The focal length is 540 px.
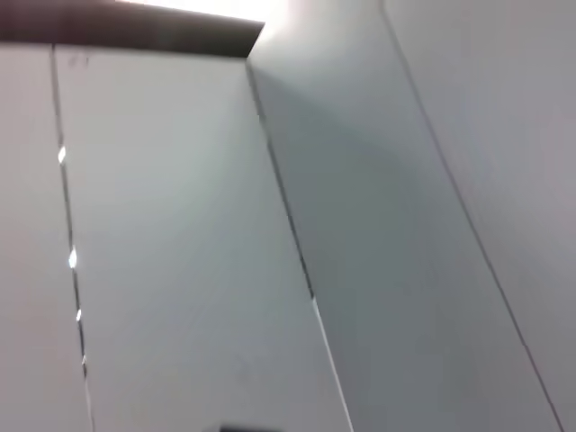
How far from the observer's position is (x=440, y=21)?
734 mm

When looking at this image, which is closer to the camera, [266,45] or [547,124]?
[547,124]

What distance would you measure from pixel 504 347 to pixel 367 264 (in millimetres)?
271

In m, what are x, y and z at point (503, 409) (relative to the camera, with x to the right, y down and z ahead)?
(0.254, 0.234, 0.667)

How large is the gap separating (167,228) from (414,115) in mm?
478

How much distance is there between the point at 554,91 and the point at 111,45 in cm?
215.1

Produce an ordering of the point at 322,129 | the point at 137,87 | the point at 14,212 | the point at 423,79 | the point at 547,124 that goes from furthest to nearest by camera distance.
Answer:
the point at 137,87 > the point at 322,129 > the point at 14,212 > the point at 423,79 > the point at 547,124

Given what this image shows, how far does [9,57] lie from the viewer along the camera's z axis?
101.7 centimetres

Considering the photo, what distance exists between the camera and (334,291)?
3.185ft

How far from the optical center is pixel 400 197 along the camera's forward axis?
31.88 inches

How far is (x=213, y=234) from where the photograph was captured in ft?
3.33

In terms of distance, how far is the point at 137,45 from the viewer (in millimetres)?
2412

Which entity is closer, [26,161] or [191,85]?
[26,161]

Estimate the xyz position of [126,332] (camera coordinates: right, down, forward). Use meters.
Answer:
(-0.266, 0.183, 0.871)

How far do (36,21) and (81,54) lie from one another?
4.500 feet

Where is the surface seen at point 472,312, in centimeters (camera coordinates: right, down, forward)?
(22.8, 12.2, 70.2)

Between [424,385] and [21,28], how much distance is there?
7.044 ft

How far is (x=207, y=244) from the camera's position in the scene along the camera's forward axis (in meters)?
1.00

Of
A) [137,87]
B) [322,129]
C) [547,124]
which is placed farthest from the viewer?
[137,87]

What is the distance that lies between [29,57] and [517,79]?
2.840 feet

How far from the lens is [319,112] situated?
3.262 ft

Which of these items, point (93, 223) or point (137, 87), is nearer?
point (93, 223)

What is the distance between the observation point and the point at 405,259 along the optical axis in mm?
806
